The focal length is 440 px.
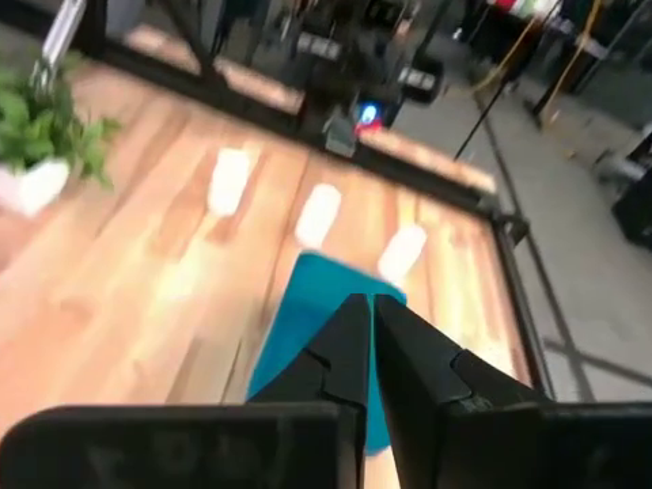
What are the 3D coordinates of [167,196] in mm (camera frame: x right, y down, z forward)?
(-195, -60, 551)

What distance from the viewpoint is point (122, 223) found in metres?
0.494

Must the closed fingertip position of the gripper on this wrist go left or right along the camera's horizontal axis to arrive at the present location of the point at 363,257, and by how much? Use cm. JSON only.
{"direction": "right", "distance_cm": 3.8}

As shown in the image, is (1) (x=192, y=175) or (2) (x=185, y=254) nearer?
(2) (x=185, y=254)

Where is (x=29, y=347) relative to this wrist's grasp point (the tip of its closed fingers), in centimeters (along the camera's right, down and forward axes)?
(-25.8, 6.6, 25.8)

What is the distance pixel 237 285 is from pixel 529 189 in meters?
3.205

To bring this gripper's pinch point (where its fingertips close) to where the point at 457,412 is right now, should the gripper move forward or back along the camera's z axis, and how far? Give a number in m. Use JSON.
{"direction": "back", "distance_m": 0.052}

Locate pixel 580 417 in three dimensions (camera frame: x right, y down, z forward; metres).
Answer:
(0.021, 0.014, 0.035)

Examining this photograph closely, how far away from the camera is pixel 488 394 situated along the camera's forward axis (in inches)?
2.35

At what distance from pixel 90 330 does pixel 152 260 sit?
102 mm

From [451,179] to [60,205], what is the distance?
63.6cm

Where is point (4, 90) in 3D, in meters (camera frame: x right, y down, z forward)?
(-0.253, -0.122, 0.351)

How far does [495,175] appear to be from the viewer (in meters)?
3.177

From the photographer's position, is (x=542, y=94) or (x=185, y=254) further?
(x=542, y=94)

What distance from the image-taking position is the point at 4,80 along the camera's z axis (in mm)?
359

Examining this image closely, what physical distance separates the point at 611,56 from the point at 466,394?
5658 mm

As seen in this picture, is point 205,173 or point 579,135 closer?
point 205,173

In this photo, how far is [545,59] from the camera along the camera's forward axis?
15.285 feet

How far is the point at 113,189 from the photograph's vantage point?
0.525 meters

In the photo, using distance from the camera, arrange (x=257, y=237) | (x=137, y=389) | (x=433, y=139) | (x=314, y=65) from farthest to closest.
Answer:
1. (x=433, y=139)
2. (x=257, y=237)
3. (x=314, y=65)
4. (x=137, y=389)

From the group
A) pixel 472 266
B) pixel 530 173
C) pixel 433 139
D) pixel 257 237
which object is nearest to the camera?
pixel 257 237

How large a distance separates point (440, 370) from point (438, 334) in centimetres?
1.5

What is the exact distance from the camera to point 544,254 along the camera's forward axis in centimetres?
262.5

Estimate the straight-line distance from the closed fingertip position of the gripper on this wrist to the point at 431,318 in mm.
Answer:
480

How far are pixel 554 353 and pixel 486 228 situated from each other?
1536 millimetres

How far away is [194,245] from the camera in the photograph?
1.676ft

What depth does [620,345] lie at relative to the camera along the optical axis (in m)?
2.237
